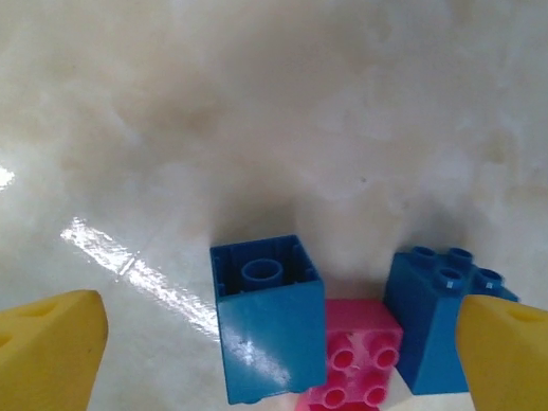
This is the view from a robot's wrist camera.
Input: Suppose a fan blew on the pink lego at 363,333 from the side that faces away from the centre of the picture. Which way would it get pushed, right or left?
Output: left
Input: Does the pink lego at 363,333 sit sideways between the blue lego at 269,286 and the image's left edge?
Output: no
